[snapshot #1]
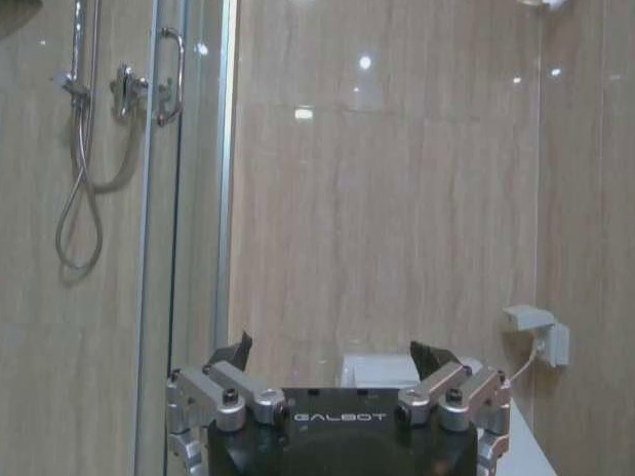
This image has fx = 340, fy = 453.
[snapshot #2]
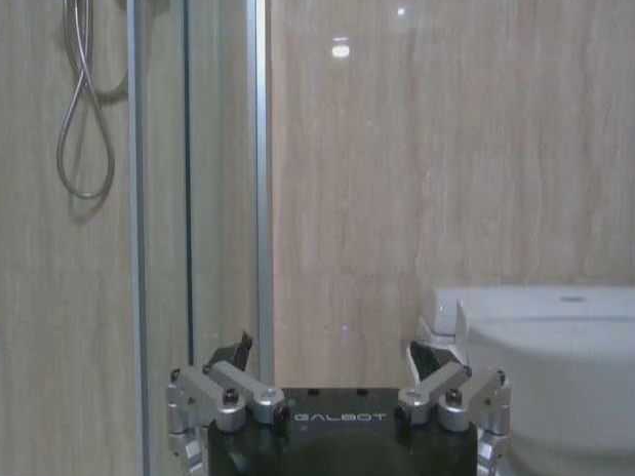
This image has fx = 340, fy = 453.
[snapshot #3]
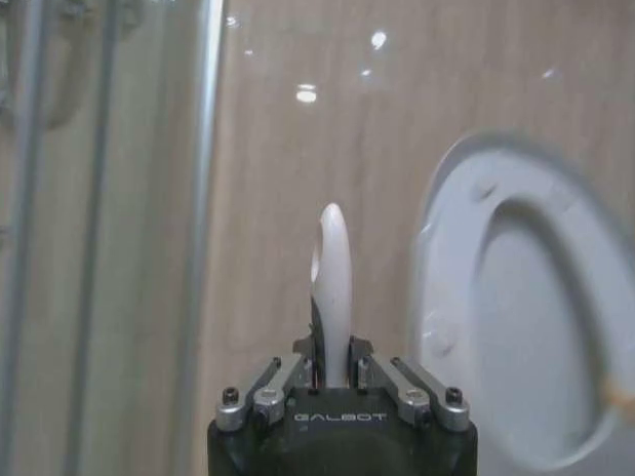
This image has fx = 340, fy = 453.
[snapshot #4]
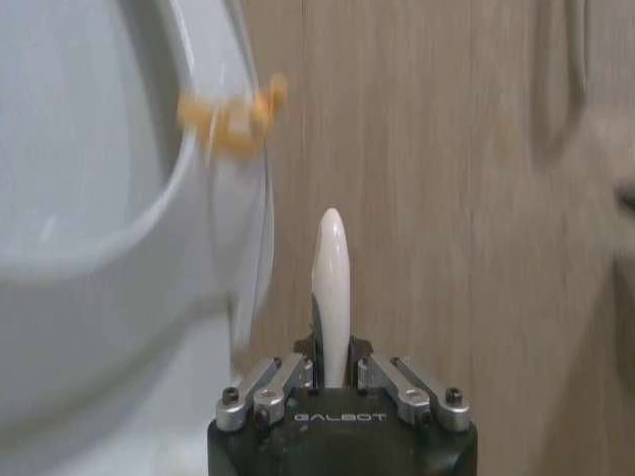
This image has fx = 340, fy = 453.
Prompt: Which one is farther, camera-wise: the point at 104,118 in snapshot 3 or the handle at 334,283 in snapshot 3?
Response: The point at 104,118 in snapshot 3

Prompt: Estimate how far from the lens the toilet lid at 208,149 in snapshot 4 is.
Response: Approx. 26.1 centimetres

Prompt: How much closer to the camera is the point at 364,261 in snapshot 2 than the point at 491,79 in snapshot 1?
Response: 30.7 centimetres

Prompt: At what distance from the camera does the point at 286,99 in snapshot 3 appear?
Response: Approx. 81.3 centimetres

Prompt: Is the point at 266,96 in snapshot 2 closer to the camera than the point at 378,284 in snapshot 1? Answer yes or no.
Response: Yes

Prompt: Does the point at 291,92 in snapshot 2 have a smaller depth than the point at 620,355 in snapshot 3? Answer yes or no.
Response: No

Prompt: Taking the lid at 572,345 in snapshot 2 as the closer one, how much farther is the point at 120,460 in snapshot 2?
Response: Approx. 41.9 centimetres

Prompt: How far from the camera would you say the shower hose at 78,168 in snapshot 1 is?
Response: Approx. 104.8 centimetres

